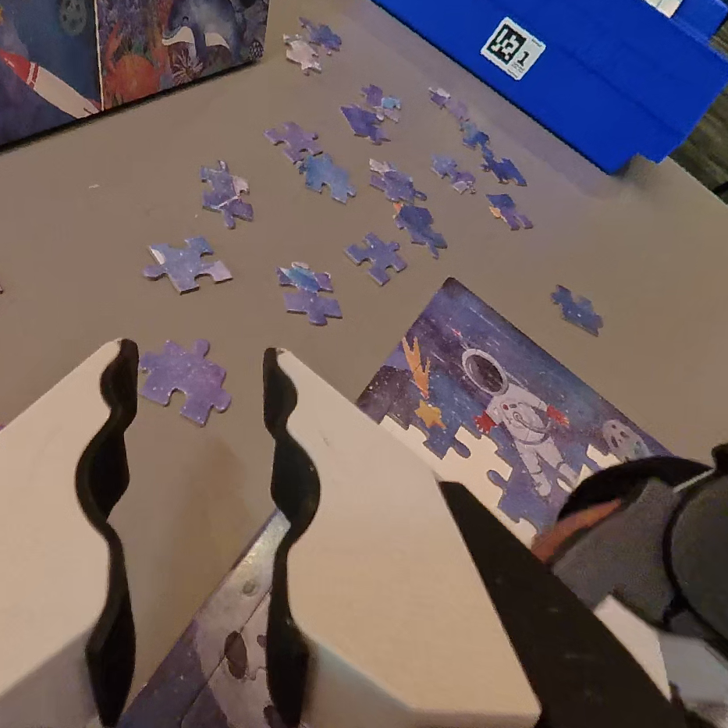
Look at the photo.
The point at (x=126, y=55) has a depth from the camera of 0.303 m.
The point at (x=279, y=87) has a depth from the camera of 0.415 m.
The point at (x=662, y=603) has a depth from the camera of 0.178 m.
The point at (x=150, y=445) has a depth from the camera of 0.212 m.
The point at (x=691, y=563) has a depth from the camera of 0.179 m.
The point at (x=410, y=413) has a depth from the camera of 0.299 m.
